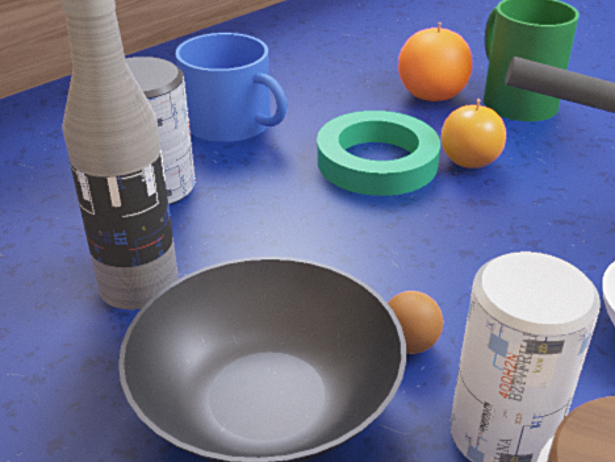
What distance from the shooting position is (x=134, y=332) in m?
0.485

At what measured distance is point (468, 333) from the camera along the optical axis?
0.419 m

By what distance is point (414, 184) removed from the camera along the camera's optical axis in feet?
2.275

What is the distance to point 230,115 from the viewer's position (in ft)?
2.463

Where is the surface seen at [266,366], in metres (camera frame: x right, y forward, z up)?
(-0.028, 0.518, -0.091)

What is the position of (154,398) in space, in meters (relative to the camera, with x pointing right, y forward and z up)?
(-0.093, 0.469, -0.101)

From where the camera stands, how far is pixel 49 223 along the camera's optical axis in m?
0.658

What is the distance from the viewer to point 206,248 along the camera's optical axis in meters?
0.629

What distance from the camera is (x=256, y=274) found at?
54.1cm

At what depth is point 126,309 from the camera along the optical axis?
570mm

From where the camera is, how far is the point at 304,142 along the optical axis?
76.6cm

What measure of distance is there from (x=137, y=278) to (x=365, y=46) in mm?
515

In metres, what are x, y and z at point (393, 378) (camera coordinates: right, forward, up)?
(0.051, 0.456, -0.088)

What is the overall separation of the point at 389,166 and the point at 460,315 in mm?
174
